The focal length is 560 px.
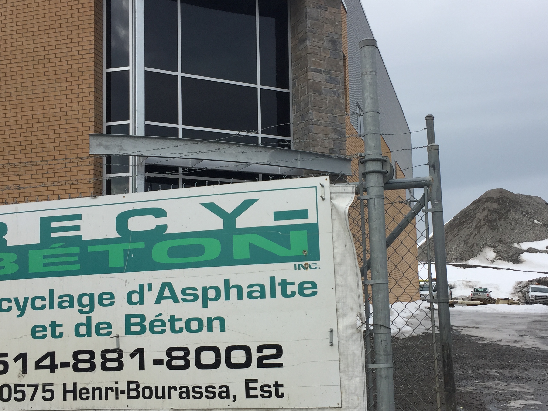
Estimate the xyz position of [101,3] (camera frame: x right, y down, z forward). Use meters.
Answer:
(-3.61, -4.23, 12.02)

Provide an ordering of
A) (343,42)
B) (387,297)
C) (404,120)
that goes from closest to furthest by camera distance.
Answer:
(387,297), (343,42), (404,120)

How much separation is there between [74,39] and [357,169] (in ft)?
22.1

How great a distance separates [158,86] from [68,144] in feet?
7.50

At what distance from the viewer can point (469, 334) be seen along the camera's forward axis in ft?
55.9

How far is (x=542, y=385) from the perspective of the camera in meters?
8.92

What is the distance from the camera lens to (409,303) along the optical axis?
105 feet

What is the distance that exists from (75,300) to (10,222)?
756 mm

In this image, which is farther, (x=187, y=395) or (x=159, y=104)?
(x=159, y=104)

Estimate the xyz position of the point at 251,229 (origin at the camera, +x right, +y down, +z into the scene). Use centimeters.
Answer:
(-14, 15, 353)

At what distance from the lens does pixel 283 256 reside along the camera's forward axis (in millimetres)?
3449

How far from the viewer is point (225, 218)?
3578mm

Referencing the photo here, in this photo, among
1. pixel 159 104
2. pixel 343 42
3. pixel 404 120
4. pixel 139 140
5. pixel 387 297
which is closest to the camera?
pixel 387 297

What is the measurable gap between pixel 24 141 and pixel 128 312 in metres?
9.00

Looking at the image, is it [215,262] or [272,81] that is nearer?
[215,262]

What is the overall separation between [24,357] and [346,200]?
7.81 ft

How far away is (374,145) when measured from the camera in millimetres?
3397

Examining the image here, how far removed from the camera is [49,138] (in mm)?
11348

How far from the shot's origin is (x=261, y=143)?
13.3 meters

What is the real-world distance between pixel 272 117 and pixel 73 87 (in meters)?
4.53

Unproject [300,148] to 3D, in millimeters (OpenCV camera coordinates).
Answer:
(623, -1323, 13068)

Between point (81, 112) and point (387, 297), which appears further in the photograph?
point (81, 112)

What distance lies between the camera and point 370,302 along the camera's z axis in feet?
12.4
